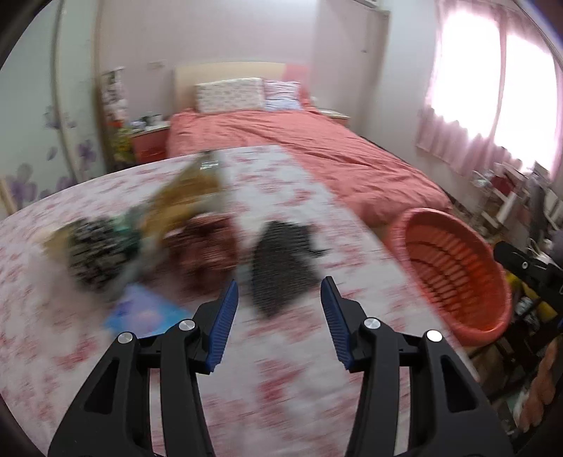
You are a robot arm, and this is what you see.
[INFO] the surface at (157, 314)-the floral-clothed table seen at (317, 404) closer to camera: The floral-clothed table seen at (317, 404)
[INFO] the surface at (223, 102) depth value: 1.804 m
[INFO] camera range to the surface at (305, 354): 0.159 m
